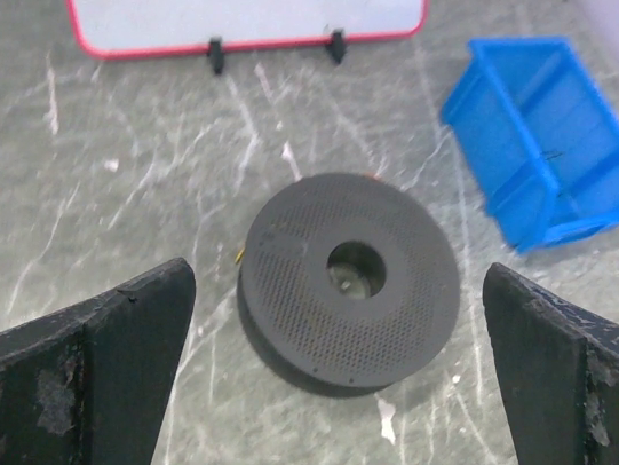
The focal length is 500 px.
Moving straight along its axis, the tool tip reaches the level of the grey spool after 18.5 centimetres.
